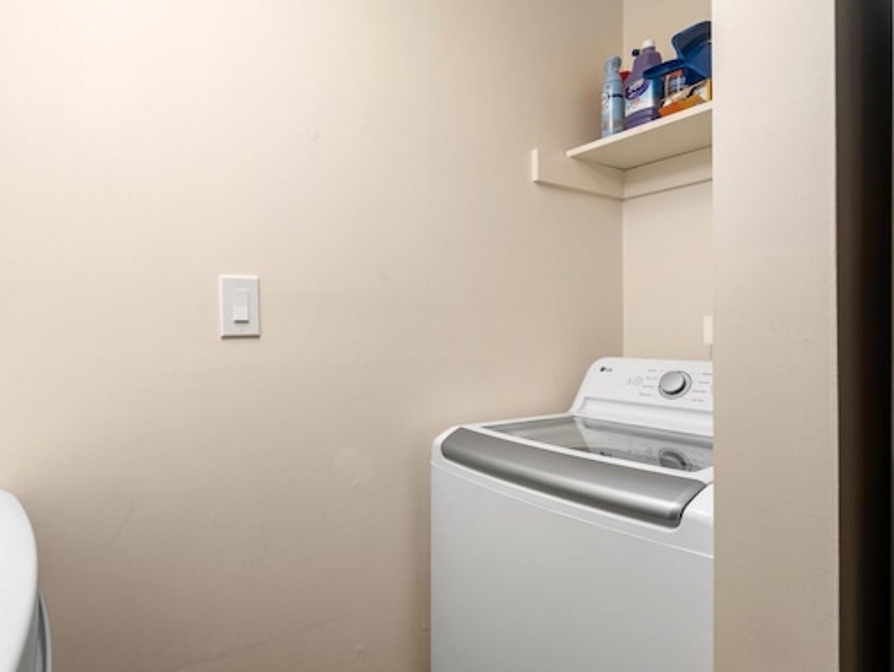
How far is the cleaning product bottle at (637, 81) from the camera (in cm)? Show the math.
Edge pixels: (644, 41), (644, 123)
True span ~ 22.3 cm
Span in the image = 123 - 41 = 82 px
Focal length ~ 550 px
Distance = focal length * true span / span in the image = 550 * 22.3 / 82 = 149.6 cm
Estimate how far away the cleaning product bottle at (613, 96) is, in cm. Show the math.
Edge pixels: (611, 56), (611, 135)
True span ~ 21.8 cm
Span in the image = 135 - 56 = 79 px
Distance = focal length * true span / span in the image = 550 * 21.8 / 79 = 151.8 cm
